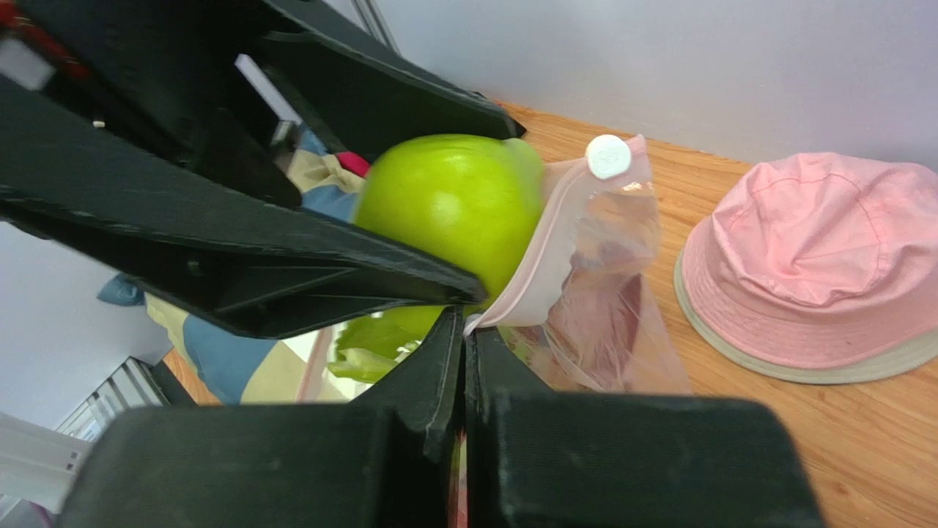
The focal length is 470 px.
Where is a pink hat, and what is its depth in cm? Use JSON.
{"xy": [826, 276], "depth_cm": 41.8}
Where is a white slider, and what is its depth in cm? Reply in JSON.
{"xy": [607, 157], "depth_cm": 14.7}
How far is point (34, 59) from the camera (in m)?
0.105
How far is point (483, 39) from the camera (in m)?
0.756
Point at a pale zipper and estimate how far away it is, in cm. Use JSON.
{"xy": [540, 270], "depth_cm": 13.8}
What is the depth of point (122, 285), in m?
0.745
